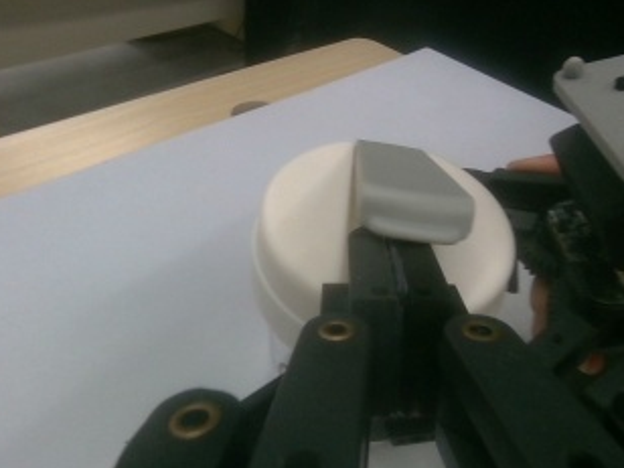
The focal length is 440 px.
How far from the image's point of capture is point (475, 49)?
576mm

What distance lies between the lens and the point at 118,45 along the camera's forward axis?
1.89 metres

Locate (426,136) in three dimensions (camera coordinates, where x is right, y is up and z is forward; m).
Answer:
(0.102, 0.086, 0.382)

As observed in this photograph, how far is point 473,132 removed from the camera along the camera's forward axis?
0.40 m

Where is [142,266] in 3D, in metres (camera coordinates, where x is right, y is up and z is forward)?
(-0.096, -0.018, 0.255)

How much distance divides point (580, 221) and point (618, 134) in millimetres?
54

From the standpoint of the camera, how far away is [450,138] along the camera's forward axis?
1.259 ft

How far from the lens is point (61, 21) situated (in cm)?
128.0

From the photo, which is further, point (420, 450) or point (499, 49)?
point (499, 49)

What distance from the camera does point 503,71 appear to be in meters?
0.55

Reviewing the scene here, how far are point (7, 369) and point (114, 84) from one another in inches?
66.88

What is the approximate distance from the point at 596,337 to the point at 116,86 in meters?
1.84

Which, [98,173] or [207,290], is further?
[98,173]

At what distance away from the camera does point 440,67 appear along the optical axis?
1.613 feet

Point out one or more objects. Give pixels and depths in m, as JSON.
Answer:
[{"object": "cream-white lid", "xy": [317, 219], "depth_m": 0.110}]

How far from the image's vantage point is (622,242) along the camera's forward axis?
11.2cm

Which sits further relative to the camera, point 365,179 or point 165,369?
point 165,369
